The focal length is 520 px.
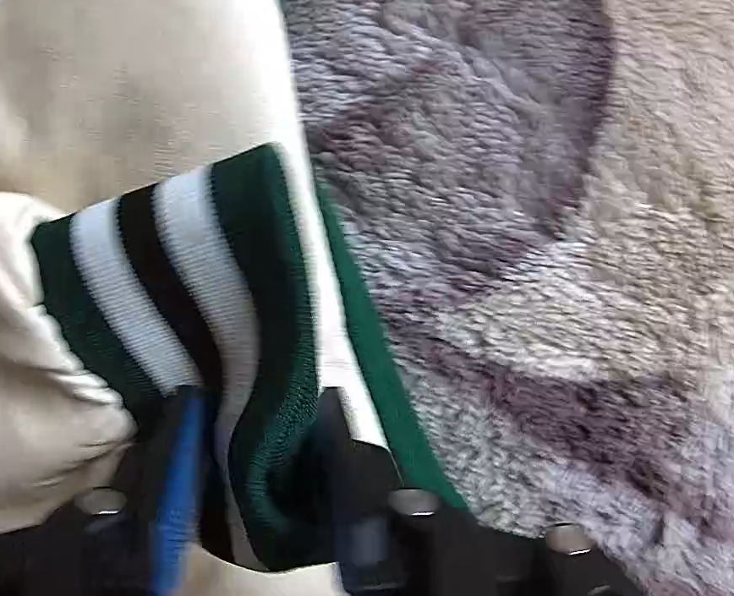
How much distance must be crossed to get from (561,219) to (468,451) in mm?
107

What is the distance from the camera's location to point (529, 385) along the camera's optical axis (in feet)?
0.722

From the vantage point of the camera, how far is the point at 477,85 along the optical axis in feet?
0.681

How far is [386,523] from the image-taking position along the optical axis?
0.079m

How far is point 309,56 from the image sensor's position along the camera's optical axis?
0.683 ft

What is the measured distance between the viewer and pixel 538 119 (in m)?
0.209

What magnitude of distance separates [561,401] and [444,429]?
55 mm

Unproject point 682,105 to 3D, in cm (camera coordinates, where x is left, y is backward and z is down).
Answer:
(-15.9, -20.7, -8.7)

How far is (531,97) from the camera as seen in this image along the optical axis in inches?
8.18

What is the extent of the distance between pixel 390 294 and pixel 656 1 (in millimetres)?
203

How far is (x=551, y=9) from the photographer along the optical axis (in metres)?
0.203

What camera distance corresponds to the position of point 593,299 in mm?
216

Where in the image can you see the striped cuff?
[178, 270]

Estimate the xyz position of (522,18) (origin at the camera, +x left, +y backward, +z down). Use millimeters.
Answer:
(-76, -204, -122)

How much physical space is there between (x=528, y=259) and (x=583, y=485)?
112 millimetres
